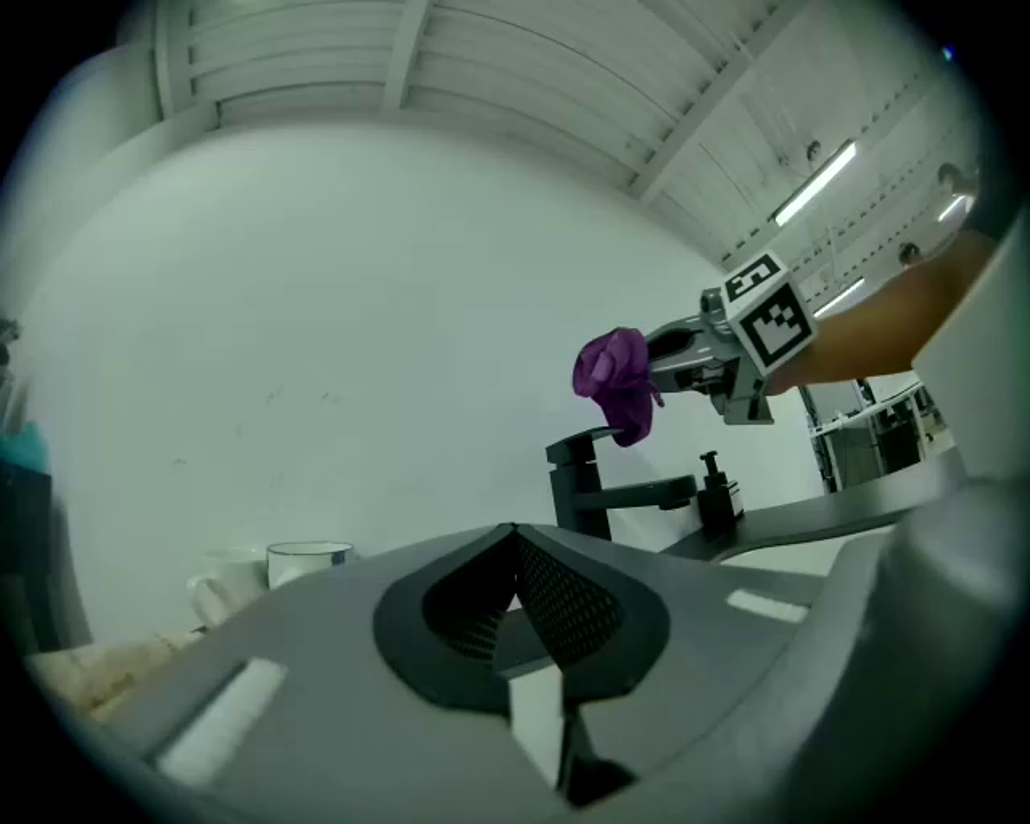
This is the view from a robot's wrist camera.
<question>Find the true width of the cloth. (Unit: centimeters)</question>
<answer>Roughly 6.7 centimetres.</answer>
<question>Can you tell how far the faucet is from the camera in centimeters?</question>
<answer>Roughly 20.9 centimetres.</answer>
